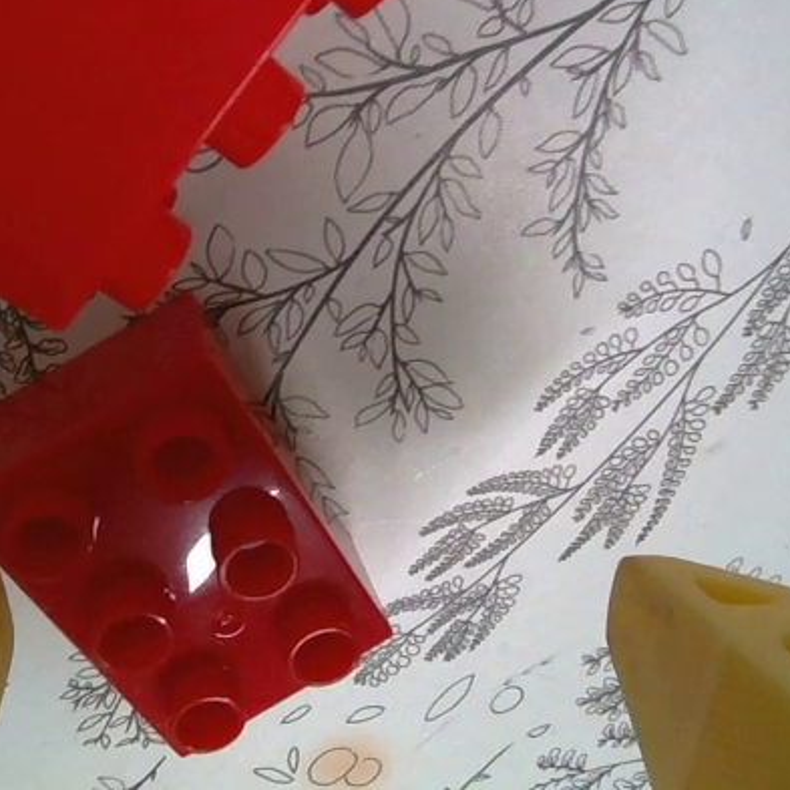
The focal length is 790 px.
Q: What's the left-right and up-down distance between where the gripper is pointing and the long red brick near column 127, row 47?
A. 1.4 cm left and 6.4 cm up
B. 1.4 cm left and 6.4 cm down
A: A
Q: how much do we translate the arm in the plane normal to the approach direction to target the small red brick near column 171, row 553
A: 1.5 cm left and 0.9 cm up
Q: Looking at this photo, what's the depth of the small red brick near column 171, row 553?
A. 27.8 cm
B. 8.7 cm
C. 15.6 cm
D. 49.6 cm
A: B
